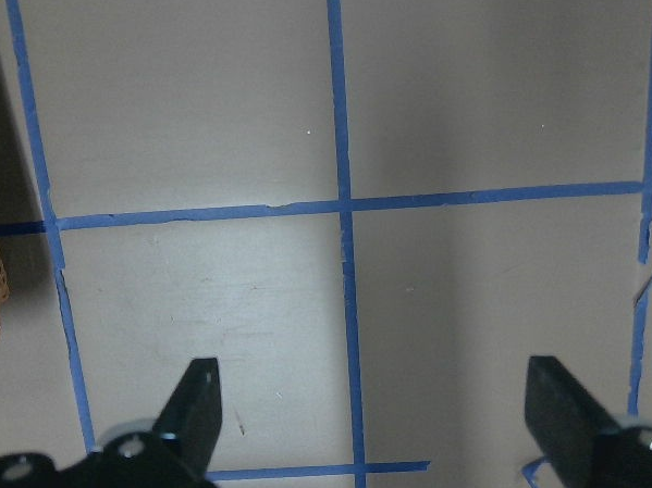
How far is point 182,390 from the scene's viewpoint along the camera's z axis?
0.122m

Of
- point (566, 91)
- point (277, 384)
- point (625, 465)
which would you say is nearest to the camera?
point (625, 465)

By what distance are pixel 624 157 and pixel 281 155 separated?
0.264 m

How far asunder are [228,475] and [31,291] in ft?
0.755

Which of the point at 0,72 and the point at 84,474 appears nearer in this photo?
the point at 84,474

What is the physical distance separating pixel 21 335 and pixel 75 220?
11.3 centimetres

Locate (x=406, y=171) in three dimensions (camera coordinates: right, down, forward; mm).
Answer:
(62, -57, 394)

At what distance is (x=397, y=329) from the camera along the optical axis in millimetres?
421

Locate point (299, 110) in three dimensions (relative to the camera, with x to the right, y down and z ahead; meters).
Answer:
(-0.020, -0.101, 0.386)

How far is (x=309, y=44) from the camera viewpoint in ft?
1.234

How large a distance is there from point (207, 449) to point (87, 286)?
334 millimetres

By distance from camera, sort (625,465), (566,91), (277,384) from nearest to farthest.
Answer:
1. (625,465)
2. (566,91)
3. (277,384)

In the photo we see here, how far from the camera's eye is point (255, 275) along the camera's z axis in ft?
1.360

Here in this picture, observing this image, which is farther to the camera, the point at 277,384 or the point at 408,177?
the point at 277,384

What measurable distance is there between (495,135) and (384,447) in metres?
0.279

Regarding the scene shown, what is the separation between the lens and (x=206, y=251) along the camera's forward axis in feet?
1.350

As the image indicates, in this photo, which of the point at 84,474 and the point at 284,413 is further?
the point at 284,413

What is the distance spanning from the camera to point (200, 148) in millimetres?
394

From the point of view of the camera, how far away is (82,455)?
45.3 cm

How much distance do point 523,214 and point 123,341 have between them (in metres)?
0.343

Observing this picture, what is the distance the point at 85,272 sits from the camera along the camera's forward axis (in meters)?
0.417

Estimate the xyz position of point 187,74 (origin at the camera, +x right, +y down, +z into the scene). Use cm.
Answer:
(-10.3, -12.7, 38.3)

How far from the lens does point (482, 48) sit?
1.225ft
